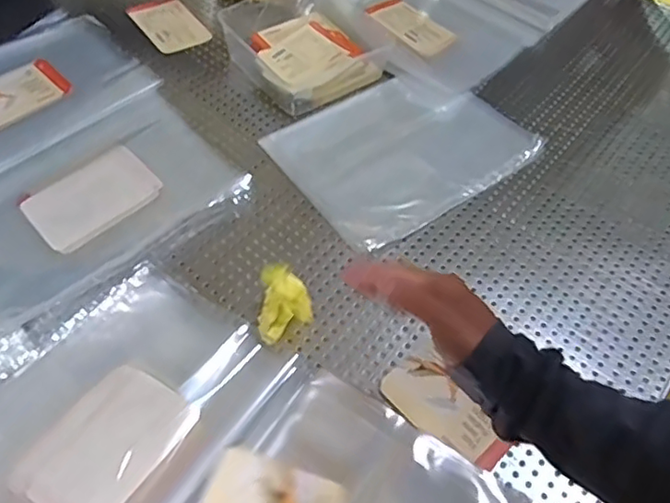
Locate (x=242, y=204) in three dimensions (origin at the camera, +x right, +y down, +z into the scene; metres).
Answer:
(-0.110, -0.056, 0.720)

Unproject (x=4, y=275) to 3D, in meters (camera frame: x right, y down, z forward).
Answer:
(-0.352, 0.025, 0.657)

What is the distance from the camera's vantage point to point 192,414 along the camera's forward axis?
1.841ft

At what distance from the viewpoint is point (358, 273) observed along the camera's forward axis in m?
0.477

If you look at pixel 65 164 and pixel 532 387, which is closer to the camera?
pixel 532 387

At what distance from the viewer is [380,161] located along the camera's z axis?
30.52 inches

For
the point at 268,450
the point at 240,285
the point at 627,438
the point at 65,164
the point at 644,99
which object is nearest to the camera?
the point at 627,438

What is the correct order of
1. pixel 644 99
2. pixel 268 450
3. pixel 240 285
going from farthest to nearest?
pixel 644 99, pixel 240 285, pixel 268 450

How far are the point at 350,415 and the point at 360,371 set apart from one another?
4.8 cm

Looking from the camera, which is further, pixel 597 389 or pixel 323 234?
pixel 323 234

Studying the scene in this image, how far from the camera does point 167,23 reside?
3.010 feet

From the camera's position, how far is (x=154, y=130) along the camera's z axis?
31.19 inches

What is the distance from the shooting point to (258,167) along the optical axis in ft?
2.512

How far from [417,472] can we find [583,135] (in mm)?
549

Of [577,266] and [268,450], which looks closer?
[268,450]

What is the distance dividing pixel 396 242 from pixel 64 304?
362 mm

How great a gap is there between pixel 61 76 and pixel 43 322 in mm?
374

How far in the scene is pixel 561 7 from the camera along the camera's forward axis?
0.971 metres

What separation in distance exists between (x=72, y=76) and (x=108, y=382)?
0.464 meters

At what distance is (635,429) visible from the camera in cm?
39.2

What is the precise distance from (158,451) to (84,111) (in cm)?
47.8

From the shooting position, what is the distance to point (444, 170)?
773 millimetres

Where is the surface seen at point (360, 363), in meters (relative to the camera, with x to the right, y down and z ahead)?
(0.027, 0.115, 0.627)
